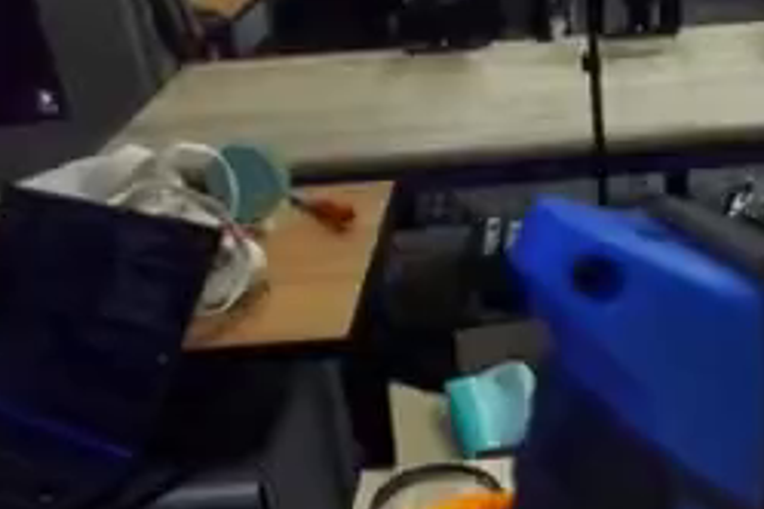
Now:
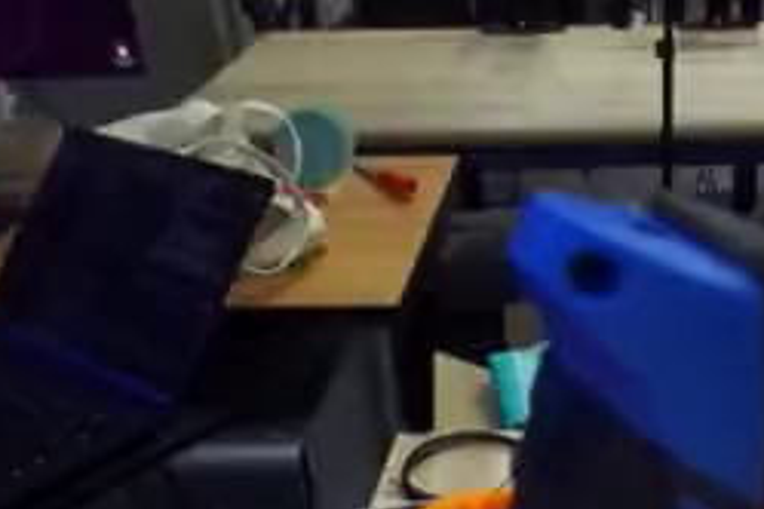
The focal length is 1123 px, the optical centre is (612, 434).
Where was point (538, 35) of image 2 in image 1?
[462, 52]
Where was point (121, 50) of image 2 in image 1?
[44, 98]
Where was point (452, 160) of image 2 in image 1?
[387, 186]
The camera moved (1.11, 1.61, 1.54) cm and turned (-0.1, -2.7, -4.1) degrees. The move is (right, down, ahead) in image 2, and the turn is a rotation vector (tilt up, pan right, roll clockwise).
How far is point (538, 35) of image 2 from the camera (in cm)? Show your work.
Same point in image 1: (462, 52)
Lens distortion: small
Corrected for the turn = (462, 52) rotated by (0.1, 2.7, 4.1) degrees = (543, 44)
Disparity in y = 44 - 35 = 9 px, too small to triangulate
Depth by eye ≈ 249.6 cm
